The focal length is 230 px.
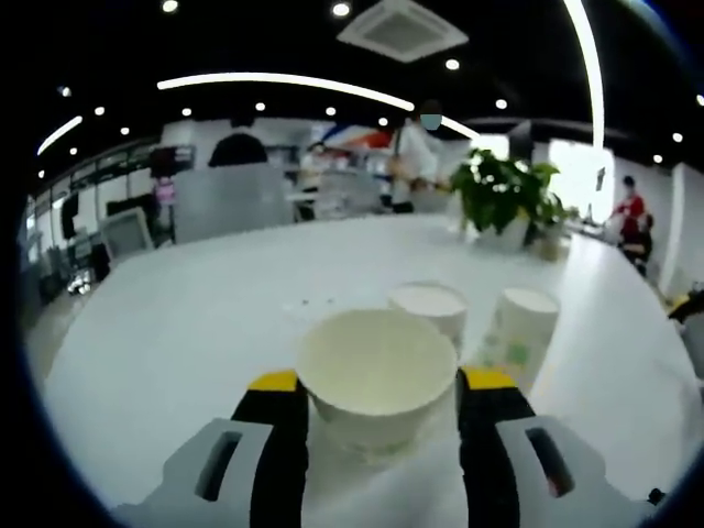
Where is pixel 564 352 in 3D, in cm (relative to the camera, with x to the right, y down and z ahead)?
(22.7, 9.8, 20.3)

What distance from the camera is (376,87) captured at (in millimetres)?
3208

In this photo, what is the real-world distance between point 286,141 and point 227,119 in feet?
4.542

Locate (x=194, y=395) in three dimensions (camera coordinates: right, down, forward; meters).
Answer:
(-0.160, 0.109, 0.136)

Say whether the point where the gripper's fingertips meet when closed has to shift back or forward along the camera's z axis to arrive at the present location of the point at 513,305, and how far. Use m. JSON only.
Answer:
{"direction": "forward", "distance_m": 0.021}

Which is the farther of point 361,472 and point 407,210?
point 407,210

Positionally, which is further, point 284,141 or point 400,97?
point 284,141

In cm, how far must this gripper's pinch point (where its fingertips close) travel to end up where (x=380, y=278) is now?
27.9

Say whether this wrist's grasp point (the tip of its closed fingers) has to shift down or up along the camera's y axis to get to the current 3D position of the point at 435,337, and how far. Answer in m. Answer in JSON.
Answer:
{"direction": "up", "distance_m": 0.018}

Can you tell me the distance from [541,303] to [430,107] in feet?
5.113

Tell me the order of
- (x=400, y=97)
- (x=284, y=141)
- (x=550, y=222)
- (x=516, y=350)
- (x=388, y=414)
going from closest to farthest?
(x=388, y=414) → (x=516, y=350) → (x=550, y=222) → (x=400, y=97) → (x=284, y=141)

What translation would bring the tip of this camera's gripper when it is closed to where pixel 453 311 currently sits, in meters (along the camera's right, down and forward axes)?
(0.050, -0.025, 0.015)

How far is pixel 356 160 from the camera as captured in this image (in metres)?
4.463

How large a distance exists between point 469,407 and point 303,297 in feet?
0.945

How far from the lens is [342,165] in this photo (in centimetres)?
441.1

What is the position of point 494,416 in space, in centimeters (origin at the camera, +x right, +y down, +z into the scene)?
(4.2, 5.2, 6.4)

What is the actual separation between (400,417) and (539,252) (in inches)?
27.11

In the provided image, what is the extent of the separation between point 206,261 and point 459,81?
13.936 feet

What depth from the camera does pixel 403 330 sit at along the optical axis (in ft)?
0.378

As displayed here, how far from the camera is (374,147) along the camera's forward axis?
193.61 inches

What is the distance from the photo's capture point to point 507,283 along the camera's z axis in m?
0.400

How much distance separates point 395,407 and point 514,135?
237.2cm

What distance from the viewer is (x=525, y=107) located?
2936 mm

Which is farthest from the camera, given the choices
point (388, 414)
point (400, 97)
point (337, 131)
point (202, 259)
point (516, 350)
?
point (337, 131)

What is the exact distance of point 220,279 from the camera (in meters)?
0.362

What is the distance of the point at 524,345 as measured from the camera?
144 millimetres

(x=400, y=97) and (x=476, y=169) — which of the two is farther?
(x=400, y=97)
